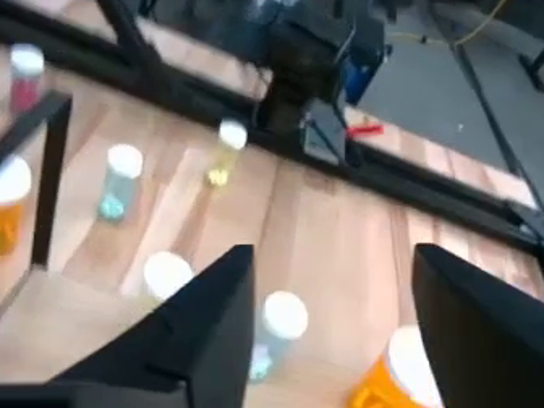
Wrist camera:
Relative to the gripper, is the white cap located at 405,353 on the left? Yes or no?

No.

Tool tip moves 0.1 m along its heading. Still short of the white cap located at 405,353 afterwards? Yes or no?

Yes.

